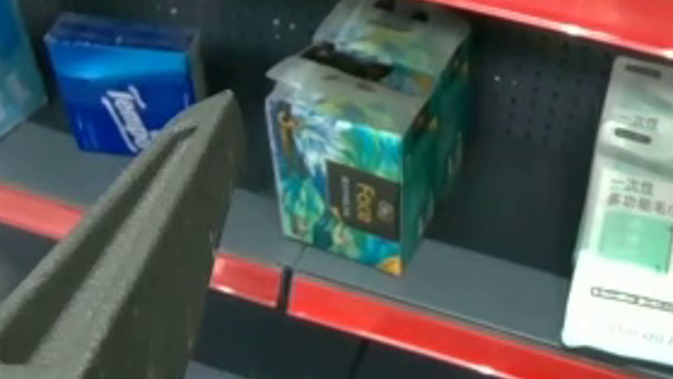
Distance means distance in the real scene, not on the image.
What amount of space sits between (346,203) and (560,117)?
300 millimetres

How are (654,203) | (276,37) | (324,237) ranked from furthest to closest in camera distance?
1. (276,37)
2. (324,237)
3. (654,203)

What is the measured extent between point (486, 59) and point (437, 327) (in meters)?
0.318

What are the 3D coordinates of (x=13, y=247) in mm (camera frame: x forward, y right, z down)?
(1336, -480, 87)

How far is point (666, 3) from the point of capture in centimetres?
46.3

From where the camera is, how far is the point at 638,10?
47.1 centimetres

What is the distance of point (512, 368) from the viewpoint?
2.464 feet

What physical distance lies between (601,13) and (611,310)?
13.53 inches

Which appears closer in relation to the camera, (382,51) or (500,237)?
(382,51)

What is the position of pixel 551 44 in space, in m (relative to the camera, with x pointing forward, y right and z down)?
(0.848, 0.239, -0.161)

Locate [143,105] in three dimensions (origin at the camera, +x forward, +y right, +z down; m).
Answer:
(0.880, -0.194, -0.089)

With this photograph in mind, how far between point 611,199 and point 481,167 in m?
0.195

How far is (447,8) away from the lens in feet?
2.653

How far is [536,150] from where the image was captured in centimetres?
92.6

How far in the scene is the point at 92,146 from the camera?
93.2cm

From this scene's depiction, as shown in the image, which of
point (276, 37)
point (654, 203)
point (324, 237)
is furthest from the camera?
point (276, 37)

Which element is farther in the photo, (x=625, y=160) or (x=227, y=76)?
(x=227, y=76)

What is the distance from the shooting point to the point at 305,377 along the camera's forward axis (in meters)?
1.139

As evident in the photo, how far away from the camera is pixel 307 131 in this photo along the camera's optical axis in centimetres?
72.5

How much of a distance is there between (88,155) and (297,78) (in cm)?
33.4

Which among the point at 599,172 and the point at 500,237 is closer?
the point at 599,172

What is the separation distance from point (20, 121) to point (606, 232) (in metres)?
0.660

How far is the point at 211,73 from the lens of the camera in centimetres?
104.3
